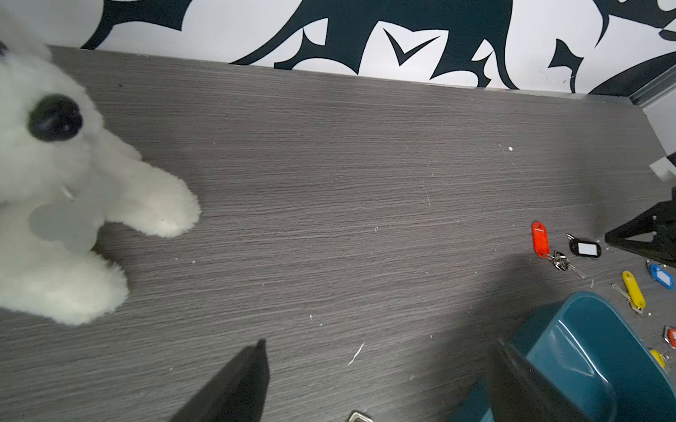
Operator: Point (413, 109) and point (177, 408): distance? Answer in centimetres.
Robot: About 42.5 centimetres.
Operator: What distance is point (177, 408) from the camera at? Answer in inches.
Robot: Depth: 10.0 inches.
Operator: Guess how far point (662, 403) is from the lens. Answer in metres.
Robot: Around 0.270 metres.
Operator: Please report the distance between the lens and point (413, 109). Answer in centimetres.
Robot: Somewhere near 42.9 centimetres.
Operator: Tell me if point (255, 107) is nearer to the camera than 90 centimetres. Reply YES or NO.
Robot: YES
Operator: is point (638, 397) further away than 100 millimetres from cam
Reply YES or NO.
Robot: YES
